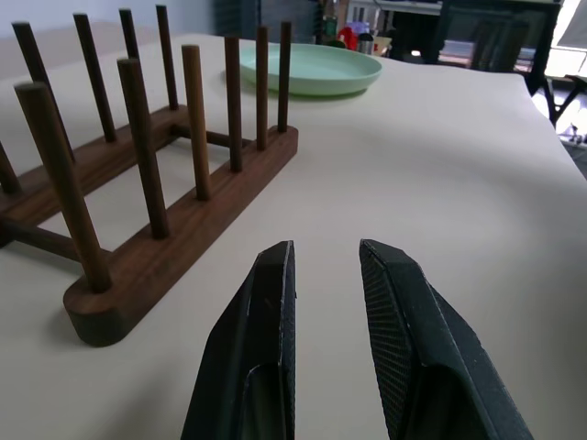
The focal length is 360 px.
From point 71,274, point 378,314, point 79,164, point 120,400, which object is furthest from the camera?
point 79,164

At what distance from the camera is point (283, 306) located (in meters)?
0.071

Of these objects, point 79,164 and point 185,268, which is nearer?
point 185,268

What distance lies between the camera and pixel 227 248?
0.654ft

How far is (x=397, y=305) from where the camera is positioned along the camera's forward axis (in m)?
0.069

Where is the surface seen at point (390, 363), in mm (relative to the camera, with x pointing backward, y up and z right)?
(-72, -29, 19)

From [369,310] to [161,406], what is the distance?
0.085m

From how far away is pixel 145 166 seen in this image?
5.93 inches

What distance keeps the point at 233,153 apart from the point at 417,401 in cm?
18.7

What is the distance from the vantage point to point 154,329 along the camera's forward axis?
0.153m

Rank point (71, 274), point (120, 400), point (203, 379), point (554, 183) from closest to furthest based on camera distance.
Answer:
1. point (203, 379)
2. point (120, 400)
3. point (71, 274)
4. point (554, 183)

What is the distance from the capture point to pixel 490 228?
0.755 ft

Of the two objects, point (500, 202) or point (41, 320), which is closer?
point (41, 320)

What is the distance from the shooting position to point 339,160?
293mm

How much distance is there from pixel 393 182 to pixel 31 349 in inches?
9.17

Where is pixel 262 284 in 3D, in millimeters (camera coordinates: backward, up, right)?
(-77, -14, -6)

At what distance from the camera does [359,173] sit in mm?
278

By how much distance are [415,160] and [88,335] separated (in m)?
0.262

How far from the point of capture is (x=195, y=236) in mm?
183

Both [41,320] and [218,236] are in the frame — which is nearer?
[41,320]

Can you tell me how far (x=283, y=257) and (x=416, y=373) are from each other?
40mm

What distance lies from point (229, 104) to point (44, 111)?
0.115 m

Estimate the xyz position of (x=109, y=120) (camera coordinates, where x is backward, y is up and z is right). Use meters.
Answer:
(-0.250, 0.069, -0.128)
